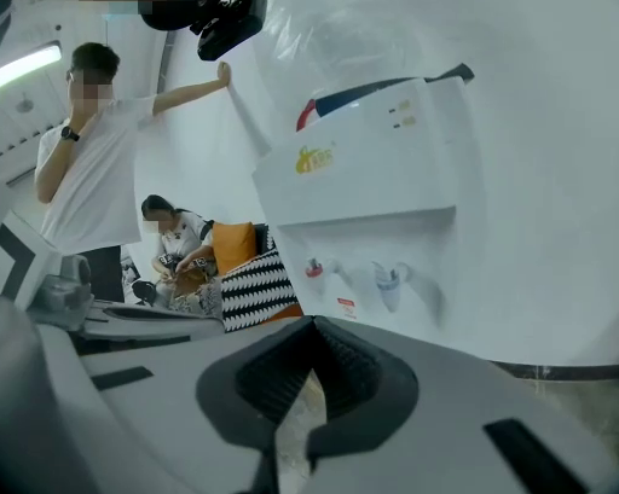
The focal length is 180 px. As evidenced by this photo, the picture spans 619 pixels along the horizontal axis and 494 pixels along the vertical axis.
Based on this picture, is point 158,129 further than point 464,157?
Yes

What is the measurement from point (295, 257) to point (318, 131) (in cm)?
20.5

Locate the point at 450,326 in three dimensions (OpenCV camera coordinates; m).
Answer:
(0.163, 0.099, 0.175)

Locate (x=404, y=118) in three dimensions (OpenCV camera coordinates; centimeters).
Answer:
(7.2, -9.6, 10.8)

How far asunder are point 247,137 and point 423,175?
0.885 m

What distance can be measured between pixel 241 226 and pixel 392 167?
0.913 metres

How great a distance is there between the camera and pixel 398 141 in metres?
0.120

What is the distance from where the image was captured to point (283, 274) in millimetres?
713

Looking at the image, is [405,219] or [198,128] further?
[198,128]

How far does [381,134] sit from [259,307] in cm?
63.9

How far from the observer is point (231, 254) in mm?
966

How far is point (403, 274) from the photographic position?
205 millimetres

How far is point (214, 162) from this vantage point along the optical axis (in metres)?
1.127

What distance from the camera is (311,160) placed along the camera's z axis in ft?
0.596

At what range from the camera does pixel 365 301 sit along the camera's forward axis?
10.83 inches

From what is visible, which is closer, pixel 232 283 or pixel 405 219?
pixel 405 219

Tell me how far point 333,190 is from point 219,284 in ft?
1.892

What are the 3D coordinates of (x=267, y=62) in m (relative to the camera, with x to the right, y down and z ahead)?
(-0.169, -0.689, 0.481)

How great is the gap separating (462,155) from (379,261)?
0.156 m

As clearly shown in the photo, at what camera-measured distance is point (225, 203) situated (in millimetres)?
1253

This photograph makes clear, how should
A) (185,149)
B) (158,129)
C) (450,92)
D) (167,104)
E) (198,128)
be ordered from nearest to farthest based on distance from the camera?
(450,92), (167,104), (198,128), (185,149), (158,129)

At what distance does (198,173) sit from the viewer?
1443mm

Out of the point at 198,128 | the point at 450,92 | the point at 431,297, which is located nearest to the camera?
the point at 450,92
